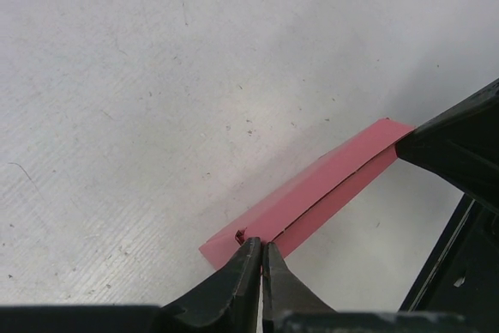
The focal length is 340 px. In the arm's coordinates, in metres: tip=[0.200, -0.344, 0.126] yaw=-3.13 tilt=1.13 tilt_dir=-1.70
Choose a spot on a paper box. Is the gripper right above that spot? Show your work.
Paper box: at (326, 184)
Going straight down, the gripper lands at: (228, 263)
Gap right in the image ≈ 0.037 m
Gap up in the image ≈ 0.037 m
Image right, in the arm's axes = (cos(yaw), sin(yaw)) = (cos(-3.13), sin(-3.13)) = (-1.000, -0.012)
Image up, in the arm's axes = (-sin(yaw), cos(yaw)) = (0.012, -1.000)
Move = gap right × image right + gap up × image up = 0.037 × (-1.000, -0.012) + 0.037 × (0.012, -1.000) = (-0.037, -0.037) m
New position = tip + move = (0.200, -0.344) + (-0.037, -0.037) = (0.163, -0.381) m
Distance to move = √((-0.037)² + (-0.037)²) = 0.052 m
Lined up (within 0.02 m)? 0.052 ≥ 0.02, so no
